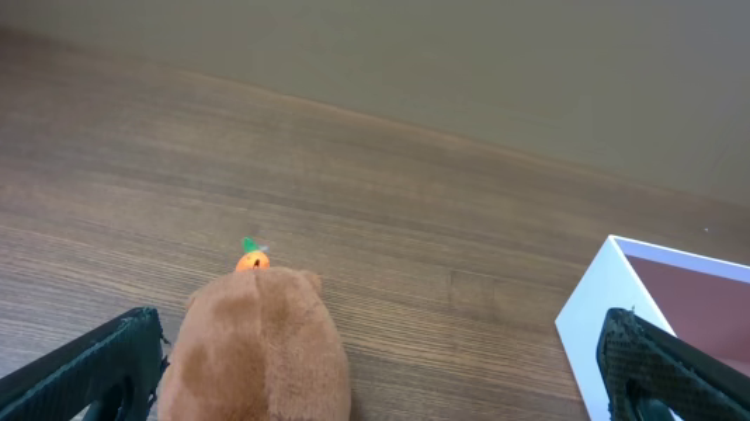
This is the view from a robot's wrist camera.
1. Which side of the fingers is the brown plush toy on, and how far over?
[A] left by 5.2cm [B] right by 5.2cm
[A] left by 5.2cm
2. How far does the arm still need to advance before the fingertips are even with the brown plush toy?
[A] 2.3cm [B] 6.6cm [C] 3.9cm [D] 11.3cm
[B] 6.6cm
